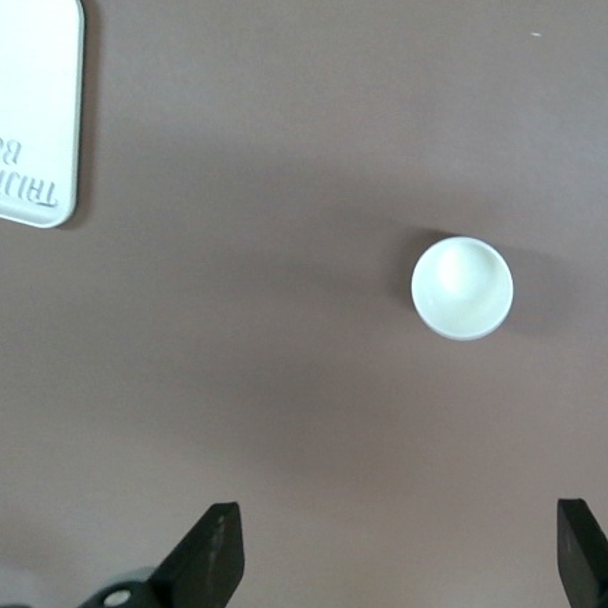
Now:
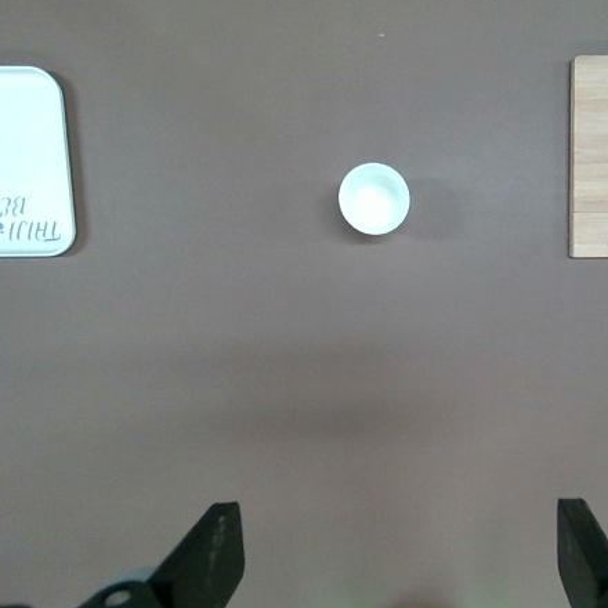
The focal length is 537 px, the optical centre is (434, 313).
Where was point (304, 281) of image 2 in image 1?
[344, 339]
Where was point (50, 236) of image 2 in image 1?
[44, 200]
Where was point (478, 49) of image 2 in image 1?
out of view
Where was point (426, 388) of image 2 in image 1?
[461, 506]
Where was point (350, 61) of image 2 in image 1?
[479, 63]
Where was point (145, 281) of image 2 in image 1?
[149, 285]
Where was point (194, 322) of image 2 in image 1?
[198, 350]
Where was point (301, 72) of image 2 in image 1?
[407, 62]
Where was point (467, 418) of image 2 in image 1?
[502, 553]
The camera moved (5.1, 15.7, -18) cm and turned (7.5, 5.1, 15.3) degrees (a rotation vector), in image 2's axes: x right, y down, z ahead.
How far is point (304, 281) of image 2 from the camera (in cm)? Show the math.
Match in image 1: (344, 339)
Lens distortion: small
Corrected for the turn = (344, 339) rotated by (-7.5, -5.1, -15.3) degrees = (312, 441)
Disparity in y = 441 - 281 = 160 px
Pixels from centre = 441 - 313 = 128 px
Depth = (focal length * move down - pixels from centre * move ahead) / disparity = (537 * 15.7 - 128 * (-18)) / 160 = (8430.9 - (-2304)) / 160 = 10734.9 / 160 = 67.1 cm
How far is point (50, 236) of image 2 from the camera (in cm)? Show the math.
Match in image 1: (44, 200)
Lens distortion: small
Corrected for the turn = (44, 200) rotated by (-7.5, -5.1, -15.3) degrees = (-39, 385)
Disparity in y = 385 - 236 = 149 px
Pixels from centre = 385 - 313 = 72 px
Depth = (focal length * move down - pixels from centre * move ahead) / disparity = (537 * 15.7 - 72 * (-18)) / 149 = (8430.9 - (-1296)) / 149 = 9726.9 / 149 = 65.3 cm
